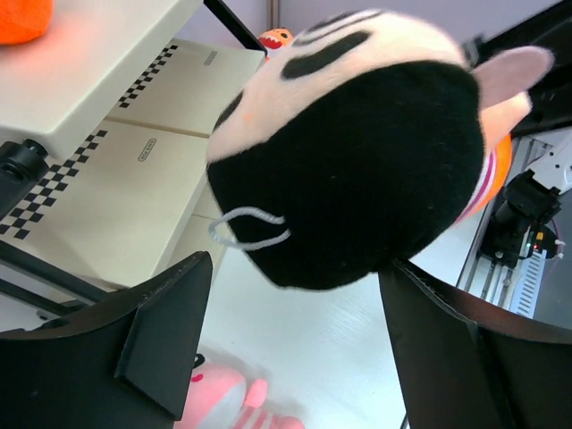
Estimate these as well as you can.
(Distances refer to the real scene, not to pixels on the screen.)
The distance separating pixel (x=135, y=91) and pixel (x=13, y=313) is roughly 41 cm.
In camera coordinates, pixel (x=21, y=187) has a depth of 20 cm.
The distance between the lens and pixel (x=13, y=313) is 56 cm.
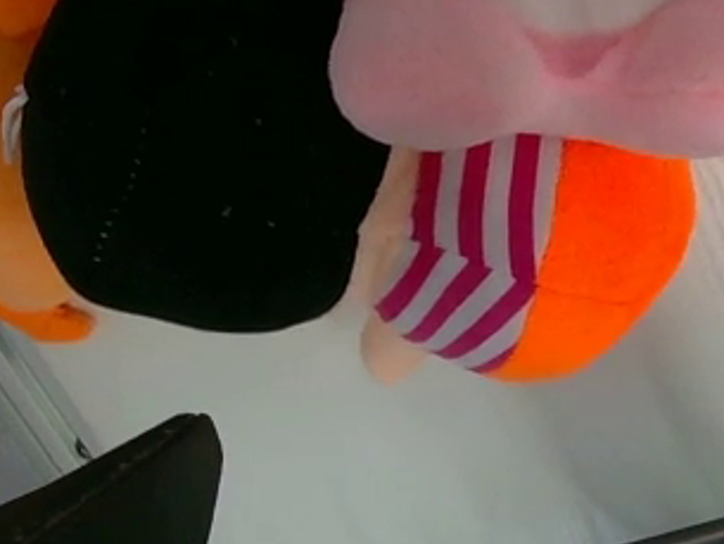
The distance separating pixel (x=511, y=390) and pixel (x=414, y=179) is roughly 12 cm.
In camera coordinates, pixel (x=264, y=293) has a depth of 24 cm.
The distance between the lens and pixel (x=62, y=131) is 22 cm.
